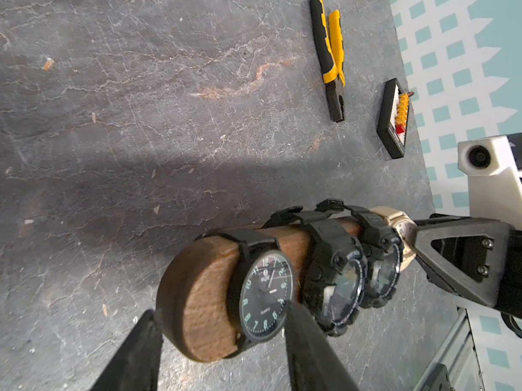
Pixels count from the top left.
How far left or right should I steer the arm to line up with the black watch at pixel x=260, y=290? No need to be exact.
Something like 2 centimeters right.
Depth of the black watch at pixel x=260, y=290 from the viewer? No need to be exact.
Maybe 14 centimeters.
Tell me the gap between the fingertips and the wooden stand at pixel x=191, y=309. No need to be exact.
It measures 3 centimeters.
